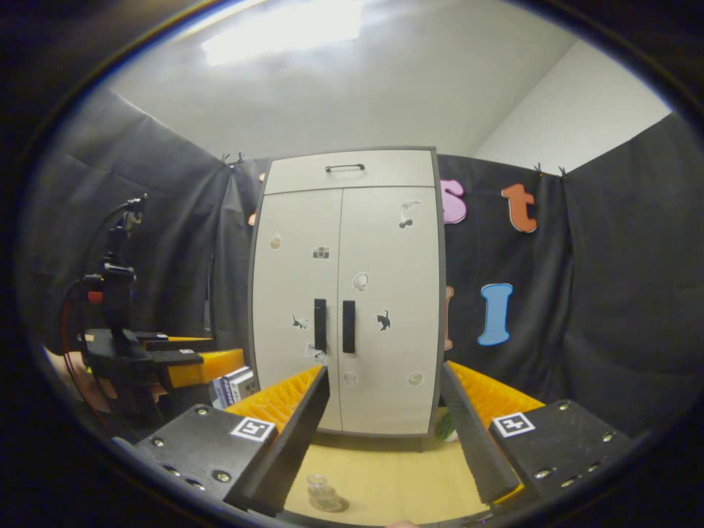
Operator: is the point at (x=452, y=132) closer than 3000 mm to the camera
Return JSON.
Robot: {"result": true}
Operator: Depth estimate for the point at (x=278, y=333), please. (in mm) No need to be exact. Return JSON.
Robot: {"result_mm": 619}
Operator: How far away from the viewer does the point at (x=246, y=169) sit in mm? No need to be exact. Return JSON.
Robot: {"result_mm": 1053}
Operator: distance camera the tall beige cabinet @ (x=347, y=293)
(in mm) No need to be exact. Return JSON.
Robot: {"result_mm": 596}
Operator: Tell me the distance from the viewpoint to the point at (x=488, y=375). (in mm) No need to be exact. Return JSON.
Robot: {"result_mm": 854}
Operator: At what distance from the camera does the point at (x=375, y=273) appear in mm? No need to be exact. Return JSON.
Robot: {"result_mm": 593}
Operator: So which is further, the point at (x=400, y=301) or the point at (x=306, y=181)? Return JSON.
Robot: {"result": "point at (x=306, y=181)"}
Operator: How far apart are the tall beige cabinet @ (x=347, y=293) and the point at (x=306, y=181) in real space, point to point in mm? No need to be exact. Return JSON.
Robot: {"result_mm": 407}
